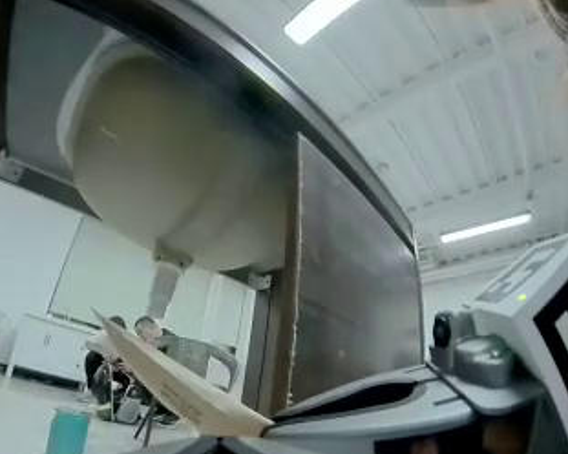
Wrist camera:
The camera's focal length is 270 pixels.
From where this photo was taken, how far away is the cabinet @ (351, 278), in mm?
306 mm
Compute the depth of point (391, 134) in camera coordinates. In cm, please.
290.8 cm
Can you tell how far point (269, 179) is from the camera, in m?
0.394 m
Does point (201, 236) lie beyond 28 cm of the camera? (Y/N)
Y
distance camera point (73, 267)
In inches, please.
122.4 in
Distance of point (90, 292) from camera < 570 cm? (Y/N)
Y
